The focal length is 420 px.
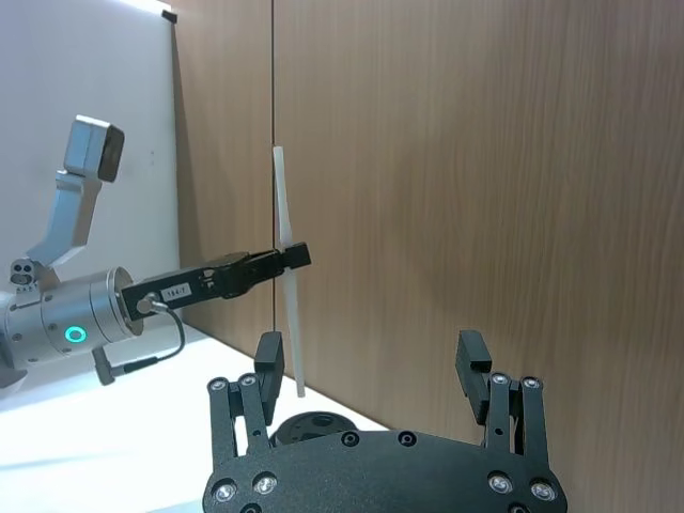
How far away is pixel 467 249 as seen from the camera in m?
0.45

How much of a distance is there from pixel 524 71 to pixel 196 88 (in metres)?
0.64

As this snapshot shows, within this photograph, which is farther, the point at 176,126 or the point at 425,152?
the point at 176,126

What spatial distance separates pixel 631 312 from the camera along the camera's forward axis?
352mm

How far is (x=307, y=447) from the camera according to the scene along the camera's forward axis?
0.12 metres

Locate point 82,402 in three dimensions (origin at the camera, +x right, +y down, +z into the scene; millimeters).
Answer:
(-387, 216, 616)

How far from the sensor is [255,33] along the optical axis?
663mm

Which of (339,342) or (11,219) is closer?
(339,342)

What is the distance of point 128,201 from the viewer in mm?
831

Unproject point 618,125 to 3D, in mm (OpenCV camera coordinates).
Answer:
(227, -109, 345)

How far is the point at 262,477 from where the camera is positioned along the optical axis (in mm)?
109

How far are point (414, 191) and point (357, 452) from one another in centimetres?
41.0

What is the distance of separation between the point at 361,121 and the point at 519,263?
10.41 inches

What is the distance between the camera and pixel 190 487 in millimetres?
450

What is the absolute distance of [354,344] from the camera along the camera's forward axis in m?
0.59

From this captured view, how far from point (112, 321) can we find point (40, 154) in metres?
0.57

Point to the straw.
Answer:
(294,323)

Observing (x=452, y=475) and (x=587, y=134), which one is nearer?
(x=452, y=475)
